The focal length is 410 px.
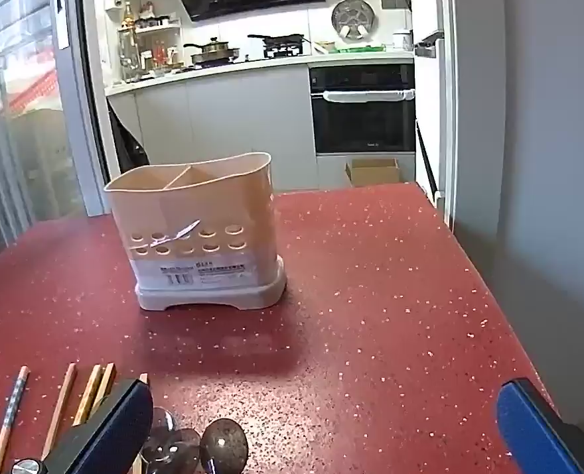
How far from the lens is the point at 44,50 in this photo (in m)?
0.636

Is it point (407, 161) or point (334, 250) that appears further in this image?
point (407, 161)

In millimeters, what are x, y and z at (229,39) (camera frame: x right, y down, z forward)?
(-401, -1222, 2295)

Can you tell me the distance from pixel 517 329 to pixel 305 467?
19.88 inches

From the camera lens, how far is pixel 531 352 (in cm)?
58.1

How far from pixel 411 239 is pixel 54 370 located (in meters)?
0.405

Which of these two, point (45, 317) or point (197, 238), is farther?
point (45, 317)

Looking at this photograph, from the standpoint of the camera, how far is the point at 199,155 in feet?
7.160

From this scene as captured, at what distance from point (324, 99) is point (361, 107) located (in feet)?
0.602

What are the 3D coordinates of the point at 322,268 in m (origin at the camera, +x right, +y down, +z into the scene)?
(0.032, 0.033, 0.427)

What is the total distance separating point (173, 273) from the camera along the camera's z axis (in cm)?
36.7

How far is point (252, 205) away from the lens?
0.335 metres

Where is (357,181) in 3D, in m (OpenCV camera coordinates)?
(0.299, -0.256, 1.859)

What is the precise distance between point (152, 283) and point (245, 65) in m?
1.769

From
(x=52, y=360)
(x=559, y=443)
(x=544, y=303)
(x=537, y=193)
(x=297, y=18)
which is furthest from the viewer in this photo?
(x=297, y=18)

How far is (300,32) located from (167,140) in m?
0.999

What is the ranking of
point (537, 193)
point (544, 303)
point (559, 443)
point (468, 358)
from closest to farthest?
1. point (559, 443)
2. point (468, 358)
3. point (537, 193)
4. point (544, 303)

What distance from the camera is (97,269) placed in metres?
0.489

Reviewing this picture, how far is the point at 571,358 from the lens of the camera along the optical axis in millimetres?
552

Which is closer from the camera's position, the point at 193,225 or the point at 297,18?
the point at 193,225

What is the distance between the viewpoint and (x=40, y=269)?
51.5 centimetres

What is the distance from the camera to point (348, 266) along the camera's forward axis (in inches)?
16.69

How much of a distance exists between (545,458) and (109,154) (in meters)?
0.806
